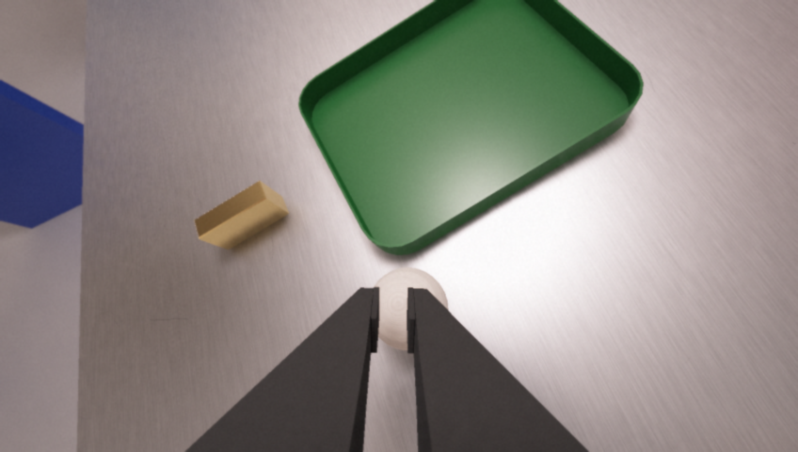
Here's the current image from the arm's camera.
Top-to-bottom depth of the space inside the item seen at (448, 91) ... 0.018 m
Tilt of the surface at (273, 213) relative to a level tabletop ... 90 deg
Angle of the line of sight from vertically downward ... 23 deg
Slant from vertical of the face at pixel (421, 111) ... 90 deg
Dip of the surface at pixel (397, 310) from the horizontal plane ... 8 deg
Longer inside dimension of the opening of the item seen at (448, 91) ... 0.181 m
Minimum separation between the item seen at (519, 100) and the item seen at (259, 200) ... 0.043 m
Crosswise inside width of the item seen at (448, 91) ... 0.147 m
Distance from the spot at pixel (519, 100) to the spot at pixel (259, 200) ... 0.182 m
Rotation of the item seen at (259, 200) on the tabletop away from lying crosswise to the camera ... 27 deg
